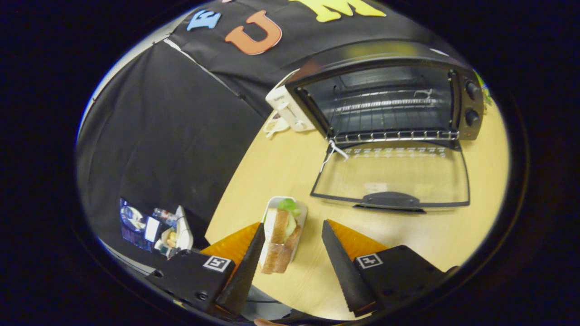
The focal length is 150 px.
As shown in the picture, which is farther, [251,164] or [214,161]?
[214,161]

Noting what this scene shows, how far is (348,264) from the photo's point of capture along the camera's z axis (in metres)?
0.066

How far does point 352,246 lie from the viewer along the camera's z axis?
0.281 feet

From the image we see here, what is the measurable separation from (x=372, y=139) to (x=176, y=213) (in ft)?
3.820

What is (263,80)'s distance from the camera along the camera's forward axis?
26.40 inches

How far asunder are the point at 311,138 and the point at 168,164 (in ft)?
2.824

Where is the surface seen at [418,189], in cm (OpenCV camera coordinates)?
(21.3, 4.0, 18.6)

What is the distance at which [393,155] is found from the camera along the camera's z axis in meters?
0.247

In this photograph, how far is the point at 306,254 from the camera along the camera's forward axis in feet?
0.792

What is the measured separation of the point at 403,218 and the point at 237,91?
105.3cm

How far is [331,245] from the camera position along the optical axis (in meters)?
0.102

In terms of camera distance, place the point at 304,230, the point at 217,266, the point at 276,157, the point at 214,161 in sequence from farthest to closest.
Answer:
the point at 214,161 > the point at 276,157 > the point at 304,230 > the point at 217,266

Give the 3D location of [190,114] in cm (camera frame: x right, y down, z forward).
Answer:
(-62.9, -38.2, 68.1)

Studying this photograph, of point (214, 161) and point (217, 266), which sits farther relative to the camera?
point (214, 161)

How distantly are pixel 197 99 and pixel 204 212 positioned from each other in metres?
0.867

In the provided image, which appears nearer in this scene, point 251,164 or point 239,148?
point 251,164

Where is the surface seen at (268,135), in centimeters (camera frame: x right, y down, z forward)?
(-9.4, -14.7, 54.1)

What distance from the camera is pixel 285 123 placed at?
0.523m

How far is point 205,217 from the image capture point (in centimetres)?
87.8

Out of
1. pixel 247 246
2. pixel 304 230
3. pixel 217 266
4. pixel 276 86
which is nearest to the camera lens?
pixel 217 266

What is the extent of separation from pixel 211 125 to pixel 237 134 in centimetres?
18.8

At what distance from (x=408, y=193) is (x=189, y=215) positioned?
115.0 centimetres

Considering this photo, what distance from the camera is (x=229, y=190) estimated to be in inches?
21.40
